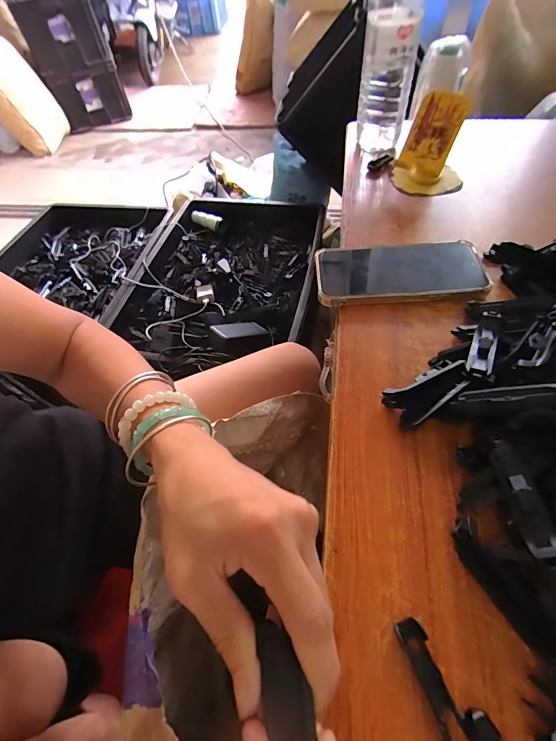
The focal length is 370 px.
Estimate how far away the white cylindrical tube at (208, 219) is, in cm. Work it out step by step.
Opposite edges: (190, 214), (222, 224)
Real span across the line of sight ≈ 9.5 cm
Apparent span = √((222 - 190)² + (224 - 214)²) = 34 px
Depth = focal length · real span / apparent span = 370 · 9.5 / 34 = 103.4 cm
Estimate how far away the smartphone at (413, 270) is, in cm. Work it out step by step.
Opposite edges: (317, 279), (484, 267)
Real span across the line of sight ≈ 17.5 cm
Apparent span = √((484 - 317)² + (279 - 267)²) = 167 px
Depth = focal length · real span / apparent span = 370 · 17.5 / 167 = 38.8 cm
